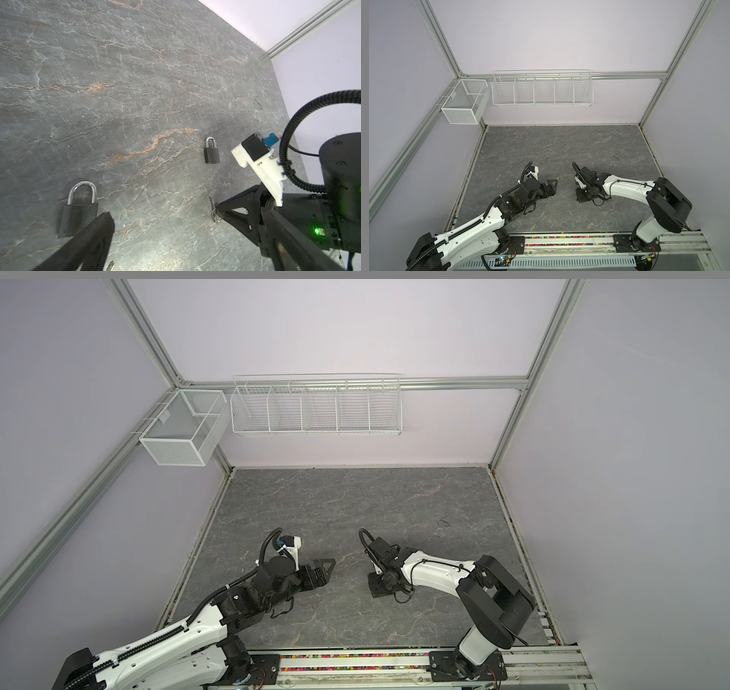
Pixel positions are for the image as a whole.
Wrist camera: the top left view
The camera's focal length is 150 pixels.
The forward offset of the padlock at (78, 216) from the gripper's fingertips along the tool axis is 1.9 inches.
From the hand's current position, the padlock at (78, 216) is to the left.
